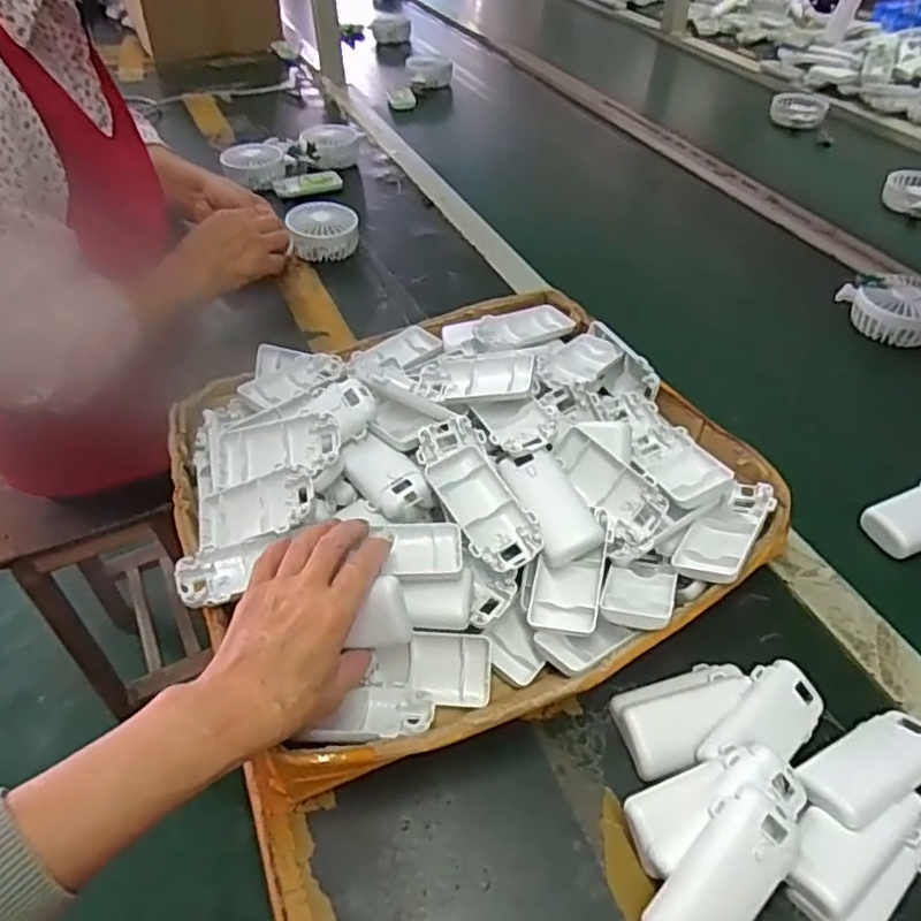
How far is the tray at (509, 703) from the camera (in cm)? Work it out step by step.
Opposite edges: (209, 643), (756, 450)
Actual size ≈ 44.9 cm
Apparent size = √((756 − 209)² + (643 − 450)²) = 580 px
Focal length ≈ 700 px
Depth = focal length × actual size ÷ apparent size = 700 × 44.9 ÷ 580 = 54.2 cm
